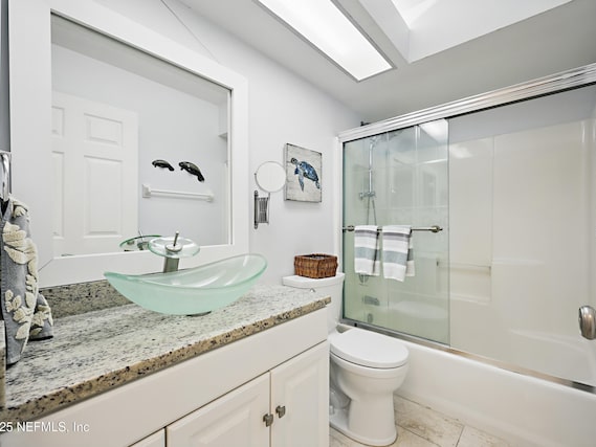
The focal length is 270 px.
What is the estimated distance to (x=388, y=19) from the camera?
1.39 m

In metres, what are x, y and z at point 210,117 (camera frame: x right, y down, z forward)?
(-0.43, -0.53, 1.38)

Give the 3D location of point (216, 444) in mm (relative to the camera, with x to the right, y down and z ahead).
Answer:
(-213, 582, 728)

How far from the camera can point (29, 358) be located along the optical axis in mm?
635

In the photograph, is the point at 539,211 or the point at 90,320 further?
the point at 539,211

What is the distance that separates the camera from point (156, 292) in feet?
2.52

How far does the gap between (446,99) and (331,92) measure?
3.08 ft

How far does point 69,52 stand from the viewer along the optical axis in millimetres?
993

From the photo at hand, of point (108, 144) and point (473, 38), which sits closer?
point (108, 144)

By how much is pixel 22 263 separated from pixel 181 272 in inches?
20.5

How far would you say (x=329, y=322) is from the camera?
5.70ft

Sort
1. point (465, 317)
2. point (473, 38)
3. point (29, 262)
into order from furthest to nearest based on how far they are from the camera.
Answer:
point (465, 317), point (473, 38), point (29, 262)

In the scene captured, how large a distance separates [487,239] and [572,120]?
99 centimetres

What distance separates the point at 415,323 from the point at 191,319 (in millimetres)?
1530

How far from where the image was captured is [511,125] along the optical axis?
2071 millimetres

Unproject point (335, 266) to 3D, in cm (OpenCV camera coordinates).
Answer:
(25, 28, 178)

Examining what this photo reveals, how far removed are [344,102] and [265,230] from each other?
1.31 metres

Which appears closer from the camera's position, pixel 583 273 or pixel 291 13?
pixel 291 13

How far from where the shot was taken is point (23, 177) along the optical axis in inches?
35.2

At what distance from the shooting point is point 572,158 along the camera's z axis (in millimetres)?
1824

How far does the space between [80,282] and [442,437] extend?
5.85 ft

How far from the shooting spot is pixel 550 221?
6.20ft

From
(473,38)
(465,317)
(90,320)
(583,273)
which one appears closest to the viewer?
(90,320)
